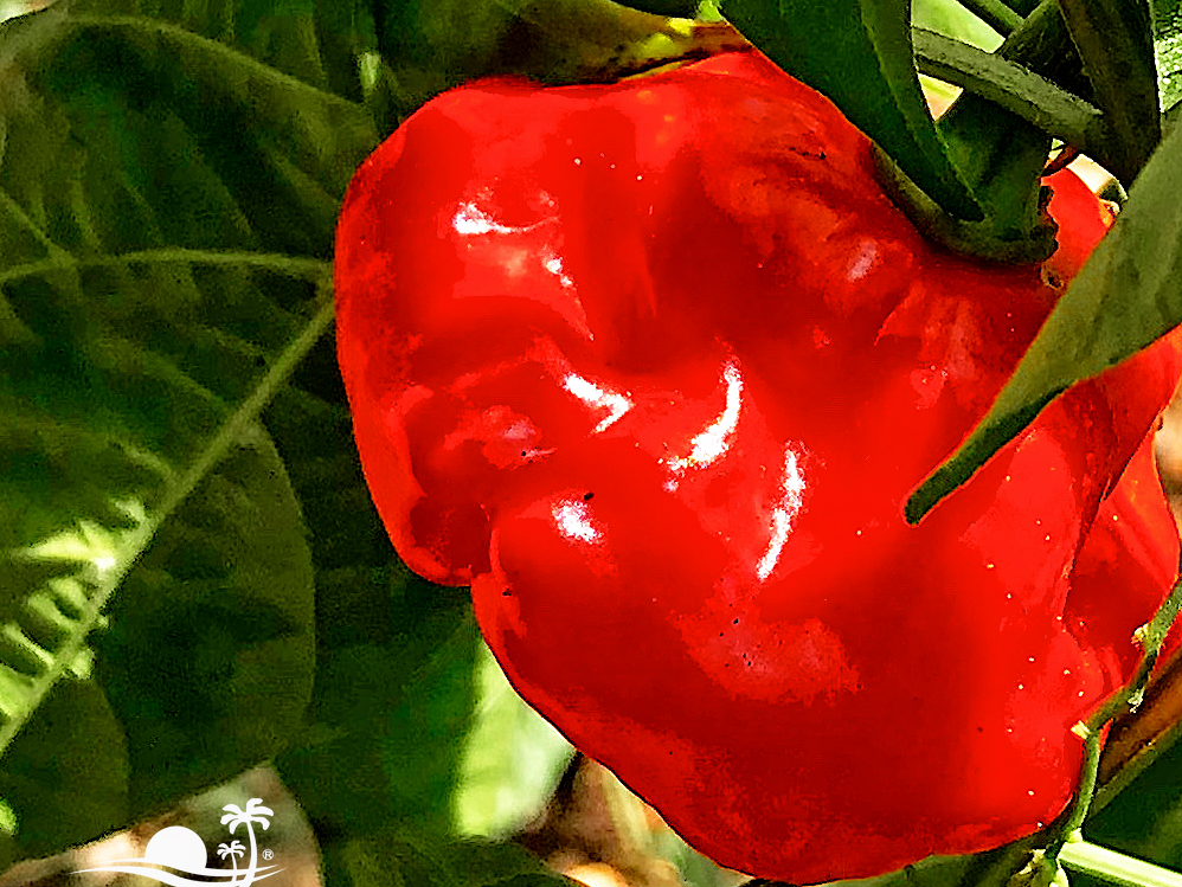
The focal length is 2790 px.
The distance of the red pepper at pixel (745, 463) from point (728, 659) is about 1.2cm.
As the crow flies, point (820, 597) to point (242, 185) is 5.6cm.
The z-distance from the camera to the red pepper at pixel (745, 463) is 16.3cm.
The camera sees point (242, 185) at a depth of 19.2cm.
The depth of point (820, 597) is 16.0cm.
